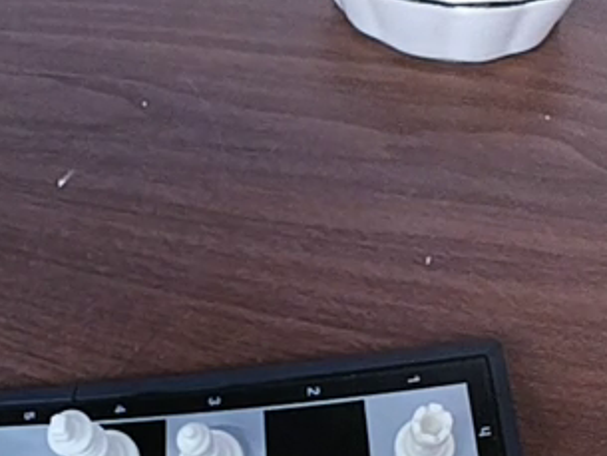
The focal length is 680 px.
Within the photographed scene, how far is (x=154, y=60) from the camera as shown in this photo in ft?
1.05

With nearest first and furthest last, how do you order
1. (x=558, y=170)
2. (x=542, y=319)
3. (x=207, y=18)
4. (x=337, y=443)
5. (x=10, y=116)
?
1. (x=337, y=443)
2. (x=542, y=319)
3. (x=558, y=170)
4. (x=10, y=116)
5. (x=207, y=18)

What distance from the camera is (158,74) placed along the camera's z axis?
31.5 cm

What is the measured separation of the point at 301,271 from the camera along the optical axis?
25.0 cm

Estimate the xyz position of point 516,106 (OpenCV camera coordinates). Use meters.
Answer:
(0.094, -0.054, 0.286)

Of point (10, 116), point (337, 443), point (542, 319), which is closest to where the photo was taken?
point (337, 443)

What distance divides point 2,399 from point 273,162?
0.14m

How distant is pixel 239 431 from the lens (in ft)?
0.66

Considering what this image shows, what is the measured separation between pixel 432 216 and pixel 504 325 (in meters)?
0.05

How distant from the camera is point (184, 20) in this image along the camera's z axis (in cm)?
33.6

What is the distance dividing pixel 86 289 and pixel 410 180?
0.443 ft

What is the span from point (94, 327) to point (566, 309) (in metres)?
0.17

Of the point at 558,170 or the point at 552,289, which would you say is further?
the point at 558,170

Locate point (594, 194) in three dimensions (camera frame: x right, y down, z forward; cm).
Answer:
(11.8, -1.5, 25.9)

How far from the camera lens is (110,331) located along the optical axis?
0.24 meters

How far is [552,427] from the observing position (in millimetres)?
210

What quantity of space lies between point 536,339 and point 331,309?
75 mm

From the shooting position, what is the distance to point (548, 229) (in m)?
0.25

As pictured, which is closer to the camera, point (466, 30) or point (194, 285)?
point (194, 285)

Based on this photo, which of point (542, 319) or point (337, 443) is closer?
point (337, 443)

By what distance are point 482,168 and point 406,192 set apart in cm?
3.4

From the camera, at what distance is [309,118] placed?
29.1 cm

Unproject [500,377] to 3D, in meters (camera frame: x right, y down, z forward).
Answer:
(0.063, 0.046, 0.205)
